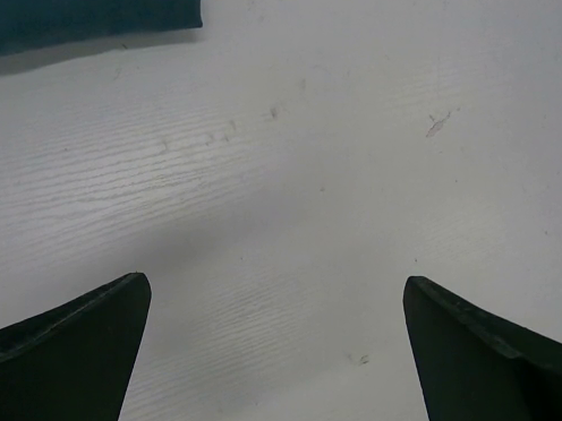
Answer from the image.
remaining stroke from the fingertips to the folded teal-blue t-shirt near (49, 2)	149 mm
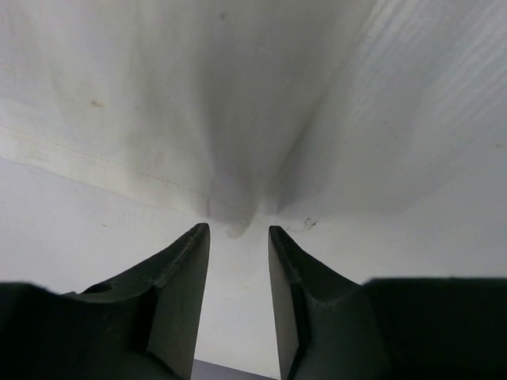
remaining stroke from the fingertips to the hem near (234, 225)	12 mm
